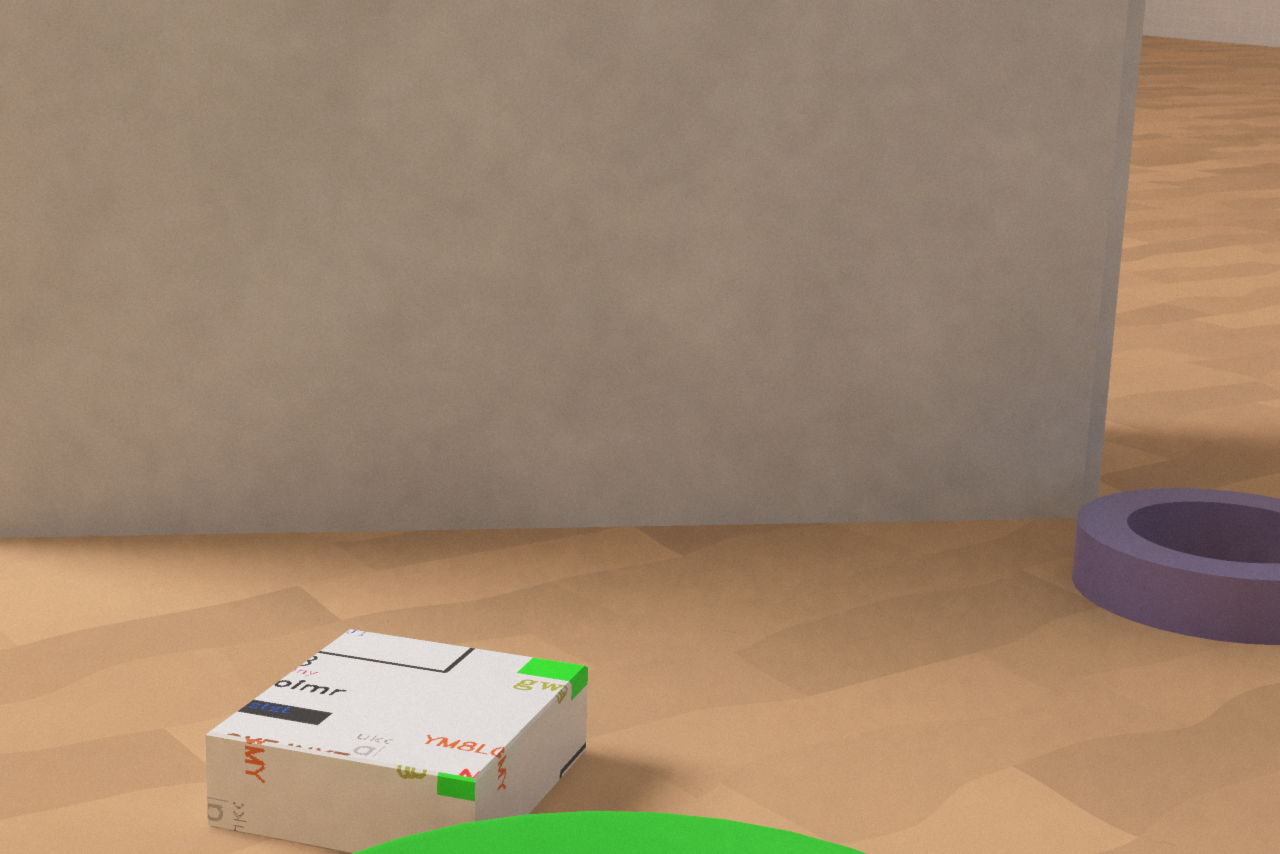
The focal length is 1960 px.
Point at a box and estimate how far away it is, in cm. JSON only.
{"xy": [395, 742], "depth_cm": 52.1}
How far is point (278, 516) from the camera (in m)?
0.777
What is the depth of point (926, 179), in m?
0.784
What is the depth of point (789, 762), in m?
0.584
